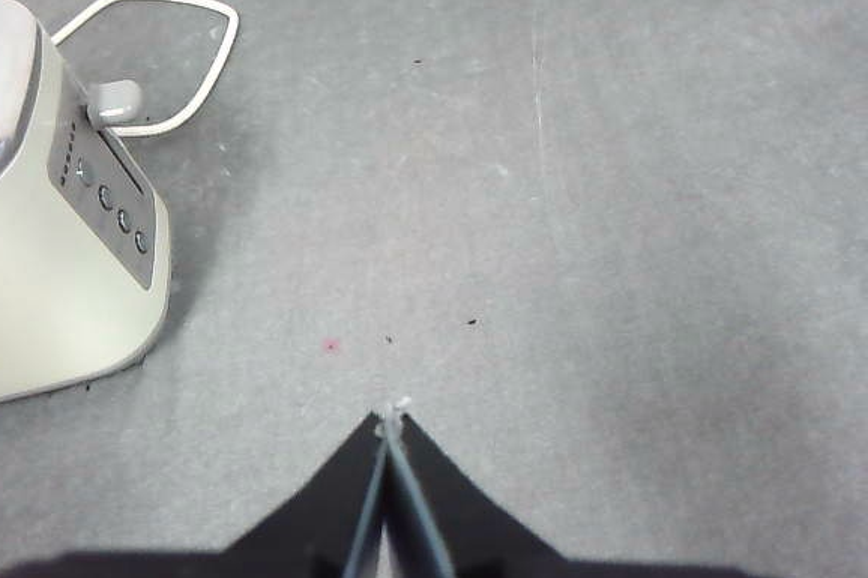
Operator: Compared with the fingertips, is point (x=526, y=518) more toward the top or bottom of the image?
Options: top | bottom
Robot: bottom
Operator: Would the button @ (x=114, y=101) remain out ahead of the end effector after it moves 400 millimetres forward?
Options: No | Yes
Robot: No
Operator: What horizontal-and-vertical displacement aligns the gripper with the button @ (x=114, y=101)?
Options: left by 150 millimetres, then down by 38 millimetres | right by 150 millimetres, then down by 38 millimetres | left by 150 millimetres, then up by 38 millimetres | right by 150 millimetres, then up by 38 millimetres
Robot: left by 150 millimetres, then up by 38 millimetres
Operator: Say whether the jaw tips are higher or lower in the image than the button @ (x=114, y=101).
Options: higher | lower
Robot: lower
